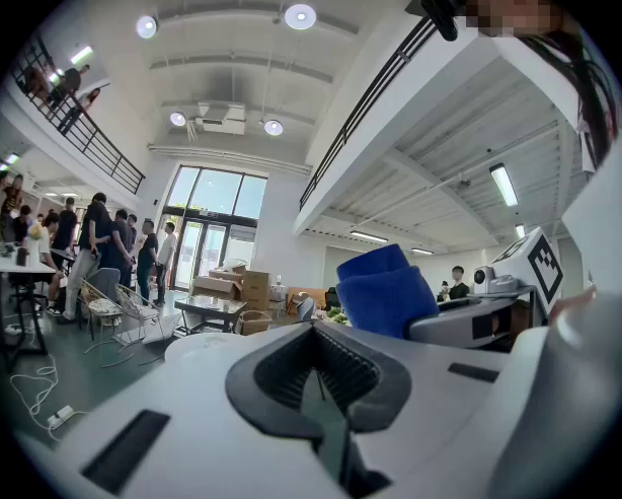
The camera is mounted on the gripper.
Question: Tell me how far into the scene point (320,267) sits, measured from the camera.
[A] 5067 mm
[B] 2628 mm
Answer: A

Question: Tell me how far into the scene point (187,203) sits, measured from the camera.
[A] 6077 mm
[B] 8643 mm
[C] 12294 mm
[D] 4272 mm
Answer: D

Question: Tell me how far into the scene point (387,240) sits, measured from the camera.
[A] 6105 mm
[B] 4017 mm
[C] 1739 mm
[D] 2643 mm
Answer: B

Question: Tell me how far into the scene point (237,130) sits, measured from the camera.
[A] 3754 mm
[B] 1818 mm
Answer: A

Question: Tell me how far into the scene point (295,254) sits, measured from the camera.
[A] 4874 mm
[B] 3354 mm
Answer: A

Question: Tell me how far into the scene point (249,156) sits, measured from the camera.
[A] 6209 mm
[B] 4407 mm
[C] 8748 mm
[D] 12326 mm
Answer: B

